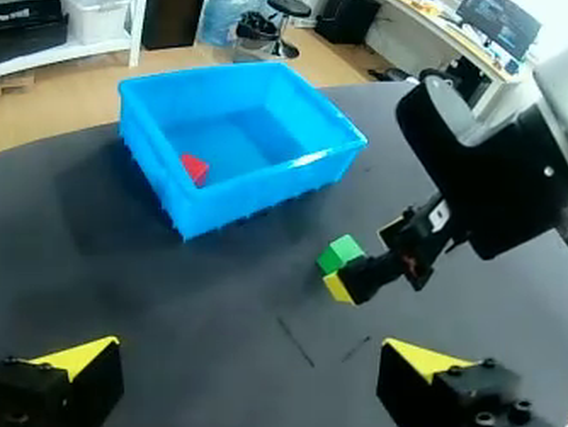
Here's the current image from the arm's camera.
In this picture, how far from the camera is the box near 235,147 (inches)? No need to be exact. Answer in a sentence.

The camera is separated from the box near 235,147 by 16 in.

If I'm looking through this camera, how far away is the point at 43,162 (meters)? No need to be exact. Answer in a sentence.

Measured from the camera, the point at 43,162 is 0.31 m away.

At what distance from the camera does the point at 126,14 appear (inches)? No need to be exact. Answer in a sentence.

In this image, the depth of the point at 126,14 is roughly 59 in.

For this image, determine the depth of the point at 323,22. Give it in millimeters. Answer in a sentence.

The camera sees the point at 323,22 at a depth of 2662 mm.

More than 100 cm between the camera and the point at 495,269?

Nope.

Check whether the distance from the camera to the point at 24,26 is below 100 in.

Yep.

